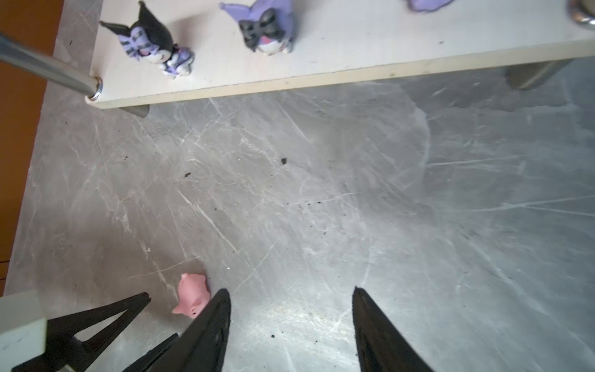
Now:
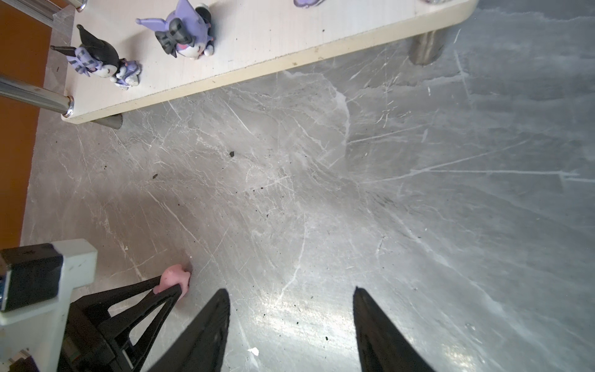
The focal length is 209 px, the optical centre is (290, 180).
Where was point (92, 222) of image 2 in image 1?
[108, 216]
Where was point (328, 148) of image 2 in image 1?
[402, 167]
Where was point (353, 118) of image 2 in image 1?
[434, 138]
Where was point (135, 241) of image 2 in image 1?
[160, 243]
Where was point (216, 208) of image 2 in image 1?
[261, 218]
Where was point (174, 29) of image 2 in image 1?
[266, 20]
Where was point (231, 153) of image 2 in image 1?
[283, 160]
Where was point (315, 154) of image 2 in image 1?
[386, 172]
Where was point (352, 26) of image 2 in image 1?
[481, 42]
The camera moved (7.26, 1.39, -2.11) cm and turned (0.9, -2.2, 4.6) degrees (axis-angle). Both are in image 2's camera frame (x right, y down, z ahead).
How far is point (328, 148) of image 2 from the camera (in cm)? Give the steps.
Same point in image 1: (402, 167)
Lens distortion: small
Corrected for the turn = (402, 167) rotated by (-0.9, 2.2, -4.6) degrees = (411, 161)
Parallax in x = 411 - 328 = 83 px
Pixels from centre = 411 - 290 = 121 px
Depth = (focal length * move right - pixels from centre * move ahead) / parallax = (209 * 7.26 - 121 * (-2.11)) / 83 = (1517.34 - (-255.31)) / 83 = 1772.65 / 83 = 21.4 cm
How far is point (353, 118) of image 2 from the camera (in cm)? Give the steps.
Same point in image 1: (434, 138)
Lens distortion: small
Corrected for the turn = (434, 138) rotated by (-0.9, 2.2, -4.6) degrees = (442, 128)
Parallax in x = 442 - 353 = 89 px
Pixels from centre = 442 - 290 = 152 px
Depth = (focal length * move right - pixels from centre * move ahead) / parallax = (209 * 7.26 - 152 * (-2.11)) / 89 = (1517.34 - (-320.72)) / 89 = 1838.06 / 89 = 20.7 cm
